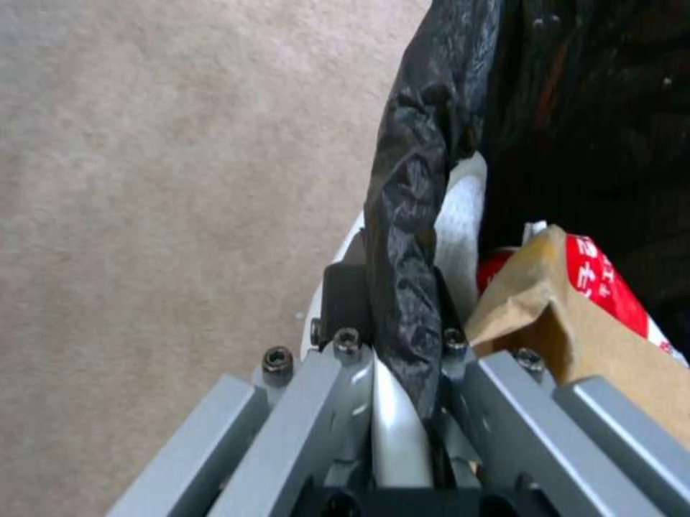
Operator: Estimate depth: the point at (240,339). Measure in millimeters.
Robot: 396 millimeters
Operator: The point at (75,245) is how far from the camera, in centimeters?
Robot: 36.7 centimeters
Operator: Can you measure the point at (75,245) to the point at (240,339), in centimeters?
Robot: 18.5 centimeters
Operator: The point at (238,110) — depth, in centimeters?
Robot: 49.6 centimeters
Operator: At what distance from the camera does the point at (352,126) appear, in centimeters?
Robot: 56.6 centimeters
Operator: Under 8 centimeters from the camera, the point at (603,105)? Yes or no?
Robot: No
